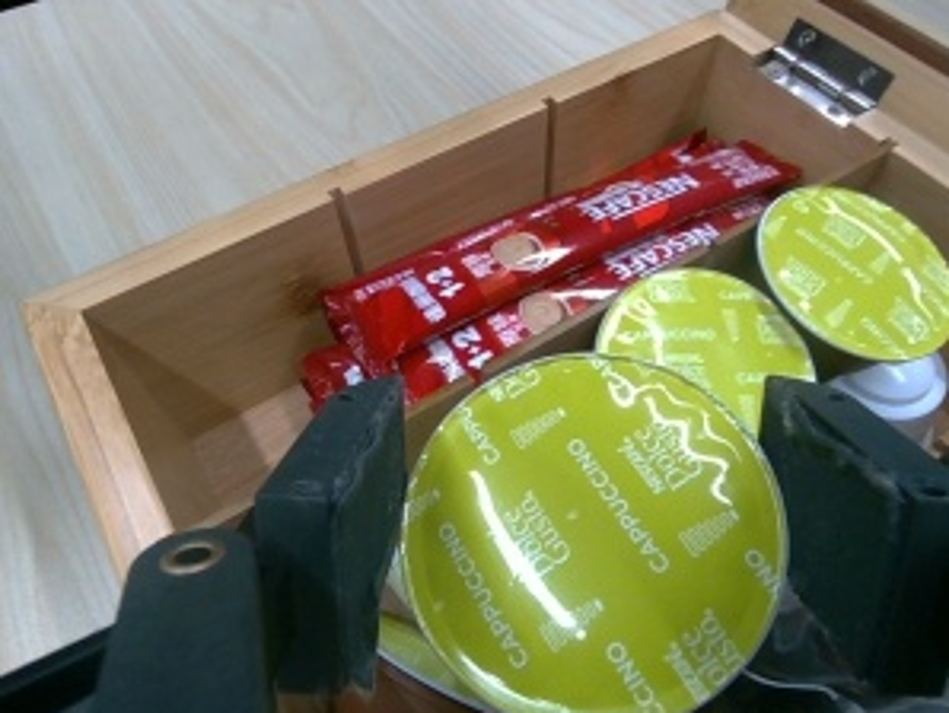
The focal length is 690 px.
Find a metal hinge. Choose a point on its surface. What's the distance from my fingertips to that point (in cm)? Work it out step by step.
Where the fingertips would meet: pixel (575, 418), depth: about 11.2 cm
Metal hinge: pixel (816, 68), depth: about 21.5 cm
Ahead = object depth - fingertip depth = 21.5 - 11.2 = 10.3 cm
Right of the fingertips: about 8.4 cm
Down from the fingertips: about -10.4 cm
Straight-line distance = sqrt(ahead^2 + right^2 + down^2) = sqrt(10.3^2 + 8.4^2 + (-10.4)^2) = 16.9 cm
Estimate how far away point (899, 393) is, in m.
0.190
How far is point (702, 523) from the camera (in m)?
0.079
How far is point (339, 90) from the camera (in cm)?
33.0
